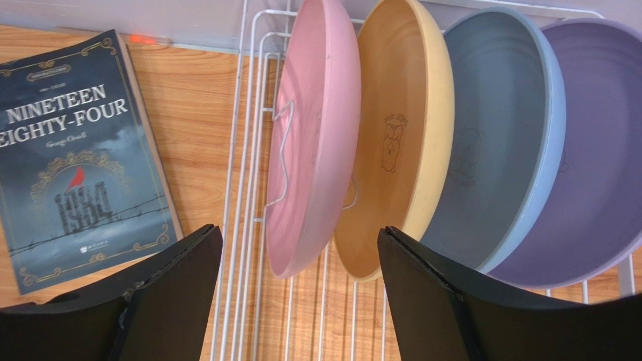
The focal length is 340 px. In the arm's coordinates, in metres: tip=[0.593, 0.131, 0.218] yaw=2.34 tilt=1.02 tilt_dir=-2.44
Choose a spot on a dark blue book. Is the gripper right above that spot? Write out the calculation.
Dark blue book: pixel (84, 203)
Spot straight below the gripper: (278, 232)
Error right in the image ≈ -0.177 m
Error up in the image ≈ 0.027 m
Image right, in the arm's axes = (cos(yaw), sin(yaw)) = (cos(2.34), sin(2.34)) = (-0.696, 0.718)
Image up, in the arm's axes = (-sin(yaw), cos(yaw)) = (-0.718, -0.696)
Move = error right × image right + error up × image up = -0.177 × (-0.696, 0.718) + 0.027 × (-0.718, -0.696) = (0.104, -0.146) m
New position = tip + move = (0.593, 0.131) + (0.104, -0.146) = (0.697, -0.015) m
Length of the move = √(0.104² + (-0.146)²) = 0.179 m
Lined up (within 0.02 m)? 0.179 ≥ 0.02, so no
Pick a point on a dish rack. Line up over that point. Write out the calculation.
Dish rack: pixel (301, 326)
Spot straight below the gripper: (278, 232)
Error right in the image ≈ 0.022 m
Error up in the image ≈ -0.091 m
Image right, in the arm's axes = (cos(yaw), sin(yaw)) = (cos(2.34), sin(2.34)) = (-0.696, 0.718)
Image up, in the arm's axes = (-sin(yaw), cos(yaw)) = (-0.718, -0.696)
Move = error right × image right + error up × image up = 0.022 × (-0.696, 0.718) + (-0.091) × (-0.718, -0.696) = (0.050, 0.079) m
New position = tip + move = (0.593, 0.131) + (0.050, 0.079) = (0.643, 0.210) m
Length of the move = √(0.050² + 0.079²) = 0.093 m
Already lined up (within 0.02 m)? 0.093 ≥ 0.02, so no
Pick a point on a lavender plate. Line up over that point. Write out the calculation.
Lavender plate: pixel (584, 235)
Spot straight below the gripper: (278, 232)
Error right in the image ≈ 0.185 m
Error up in the image ≈ -0.004 m
Image right, in the arm's axes = (cos(yaw), sin(yaw)) = (cos(2.34), sin(2.34)) = (-0.696, 0.718)
Image up, in the arm's axes = (-sin(yaw), cos(yaw)) = (-0.718, -0.696)
Move = error right × image right + error up × image up = 0.185 × (-0.696, 0.718) + (-0.004) × (-0.718, -0.696) = (-0.126, 0.136) m
New position = tip + move = (0.593, 0.131) + (-0.126, 0.136) = (0.467, 0.267) m
Length of the move = √((-0.126)² + 0.136²) = 0.185 m
Already lined up (within 0.02 m)? 0.185 ≥ 0.02, so no
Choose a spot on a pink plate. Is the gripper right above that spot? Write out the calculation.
Pink plate: pixel (325, 102)
Spot straight below the gripper: (278, 232)
Error right in the image ≈ 0.012 m
Error up in the image ≈ 0.055 m
Image right, in the arm's axes = (cos(yaw), sin(yaw)) = (cos(2.34), sin(2.34)) = (-0.696, 0.718)
Image up, in the arm's axes = (-sin(yaw), cos(yaw)) = (-0.718, -0.696)
Move = error right × image right + error up × image up = 0.012 × (-0.696, 0.718) + 0.055 × (-0.718, -0.696) = (-0.048, -0.030) m
New position = tip + move = (0.593, 0.131) + (-0.048, -0.030) = (0.545, 0.101) m
Length of the move = √((-0.048)² + (-0.030)²) = 0.057 m
Lined up (within 0.02 m)? 0.057 ≥ 0.02, so no
